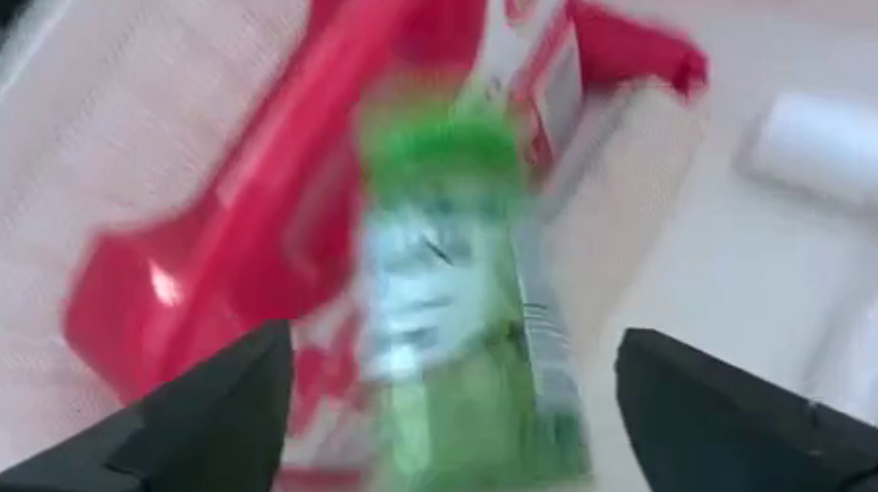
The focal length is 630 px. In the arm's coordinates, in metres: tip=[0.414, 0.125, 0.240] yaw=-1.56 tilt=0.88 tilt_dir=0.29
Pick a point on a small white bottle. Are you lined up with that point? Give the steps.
Small white bottle: pixel (845, 156)
Where the gripper would land if lowered straight down: (572, 490)
Error right in the image: about 0.147 m
Error up in the image: about 0.137 m
Image right, in the arm's axes = (cos(yaw), sin(yaw)) = (cos(-1.56), sin(-1.56)) = (0.011, -1.000)
Image up, in the arm's axes = (-sin(yaw), cos(yaw)) = (1.000, 0.011)
Move = error right * image right + error up * image up = 0.147 * (0.011, -1.000) + 0.137 * (1.000, 0.011) = (0.139, -0.145) m
Goal = tip + move = (0.414, 0.125) + (0.139, -0.145) = (0.553, -0.020) m
Length of the move = sqrt(0.139^2 + (-0.145)^2) = 0.201 m
Lined up (within 0.02 m)? 0.201 >= 0.02, so no
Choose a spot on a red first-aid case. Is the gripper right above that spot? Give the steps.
Red first-aid case: pixel (333, 175)
Where the gripper would land if lowered straight down: (572, 490)
Error right in the image: about -0.056 m
Error up in the image: about 0.087 m
Image right, in the arm's axes = (cos(yaw), sin(yaw)) = (cos(-1.56), sin(-1.56)) = (0.011, -1.000)
Image up, in the arm's axes = (-sin(yaw), cos(yaw)) = (1.000, 0.011)
Move = error right * image right + error up * image up = -0.056 * (0.011, -1.000) + 0.087 * (1.000, 0.011) = (0.086, 0.057) m
Goal = tip + move = (0.414, 0.125) + (0.086, 0.057) = (0.500, 0.182) m
Length of the move = sqrt(0.086^2 + 0.057^2) = 0.103 m
Lined up (within 0.02 m)? 0.103 >= 0.02, so no
